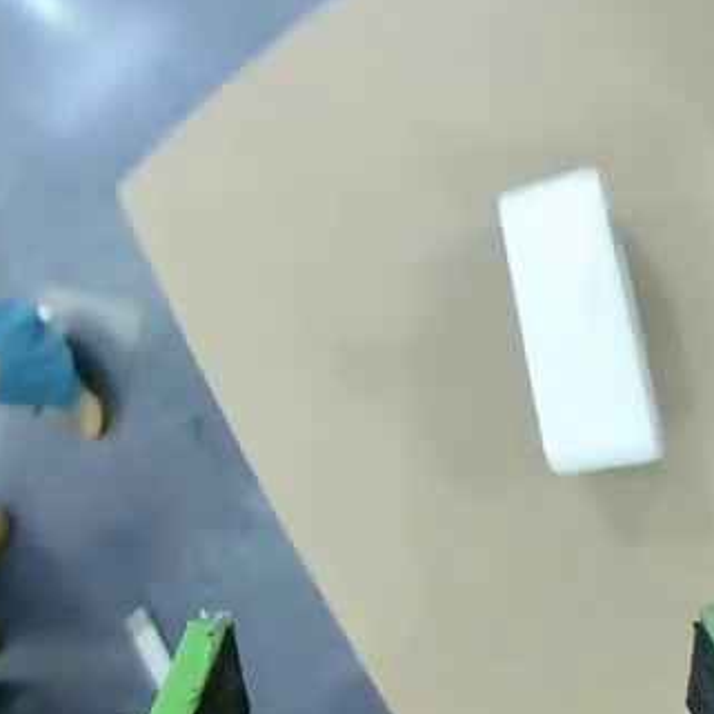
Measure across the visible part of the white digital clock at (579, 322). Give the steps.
Actual size: about 13.2 cm
Edges: (552, 179), (608, 467)
Size in the image = sqrt((608 - 552)^2 + (467 - 179)^2) = 293 px
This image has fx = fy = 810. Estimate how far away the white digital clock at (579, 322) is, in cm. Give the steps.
Distance = focal length * actual size / size in the image = 810 * 13.2 / 293 = 36.5 cm
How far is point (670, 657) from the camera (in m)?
0.388
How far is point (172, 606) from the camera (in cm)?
150.9
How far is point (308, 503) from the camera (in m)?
0.457
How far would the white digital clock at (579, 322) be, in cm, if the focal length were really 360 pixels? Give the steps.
Distance = focal length * actual size / size in the image = 360 * 13.2 / 293 = 16.2 cm
